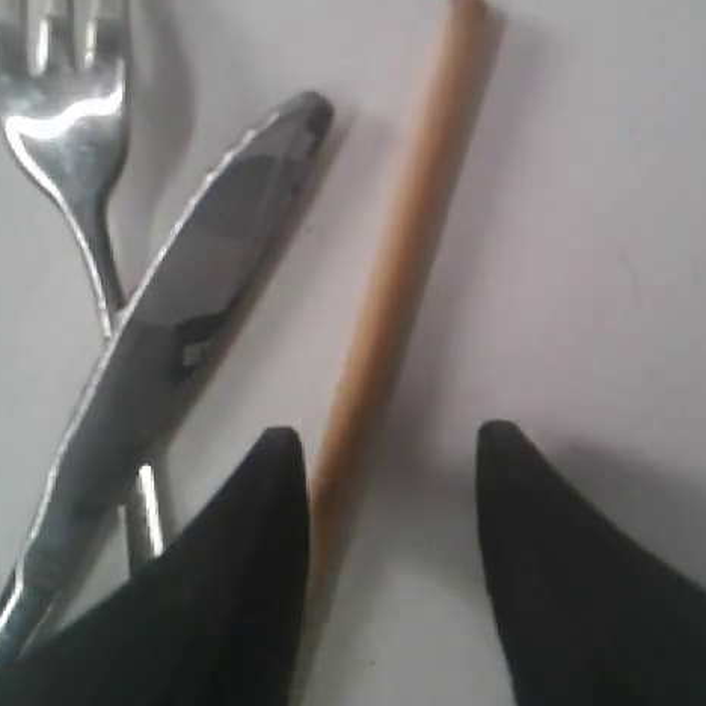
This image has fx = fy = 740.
> Sweeping across the image from its right edge, which of the chopstick at [400, 251] or the fork at [56, 125] would the gripper draw level with first?
the chopstick
> If the fork at [56, 125] tows the chopstick at [400, 251] behind it, which way is the pair heading in the image, right or left?
left
> In pixel coordinates where y counts downward from the top row, which of the fork at [56, 125] or the chopstick at [400, 251] has the smaller y value?
the fork
> If the goal is to get the knife at [178, 319] nearer the photo's vertical midline, should I tap its left or right side?
left
> To crop the chopstick at [400, 251] out of the photo while keeping the fork at [56, 125], which edge should you trim from: bottom or top?
bottom
